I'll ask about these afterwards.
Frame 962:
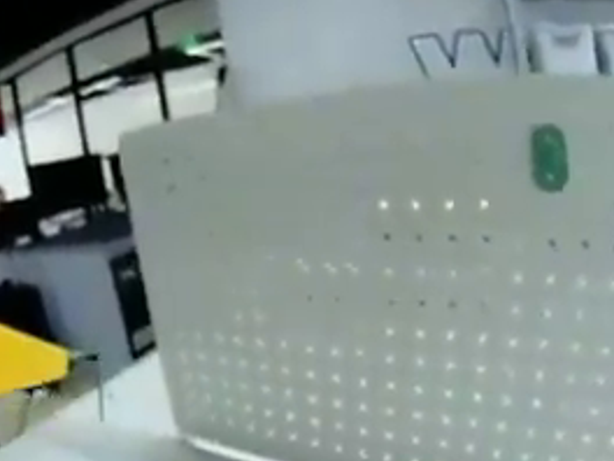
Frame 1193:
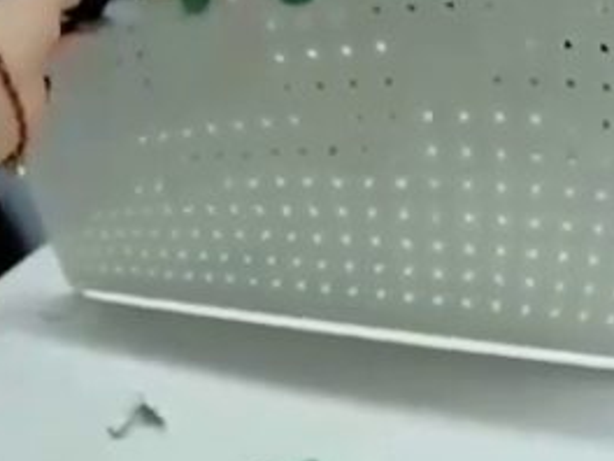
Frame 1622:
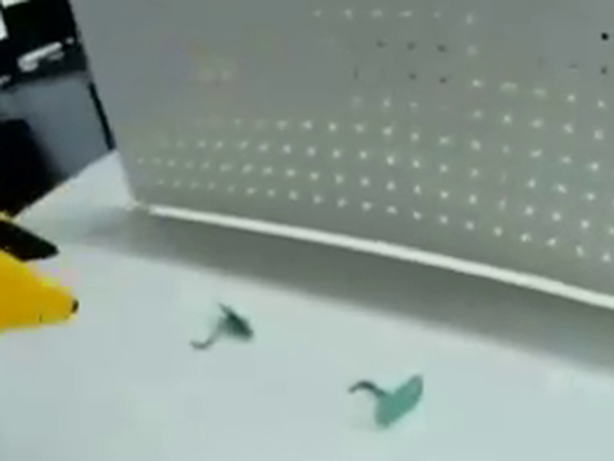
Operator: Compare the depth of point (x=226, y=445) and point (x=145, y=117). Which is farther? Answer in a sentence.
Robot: It would be point (x=145, y=117).
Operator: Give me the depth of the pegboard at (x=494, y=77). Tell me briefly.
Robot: Estimated at 0.355 m.
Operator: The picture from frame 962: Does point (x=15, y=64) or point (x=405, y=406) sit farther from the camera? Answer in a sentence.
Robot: It's point (x=15, y=64).
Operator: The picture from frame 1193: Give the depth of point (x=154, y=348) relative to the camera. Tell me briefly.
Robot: 0.486 m from the camera.
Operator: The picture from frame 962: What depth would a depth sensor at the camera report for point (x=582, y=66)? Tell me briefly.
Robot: Approximately 1.798 m.
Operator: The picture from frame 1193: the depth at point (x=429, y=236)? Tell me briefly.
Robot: Looks like 0.385 m.
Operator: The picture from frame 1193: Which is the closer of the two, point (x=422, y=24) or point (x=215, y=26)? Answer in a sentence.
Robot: Point (x=422, y=24) is the nearer one.
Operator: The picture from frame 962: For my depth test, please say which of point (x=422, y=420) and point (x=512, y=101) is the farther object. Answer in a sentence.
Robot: The more distant is point (x=422, y=420).
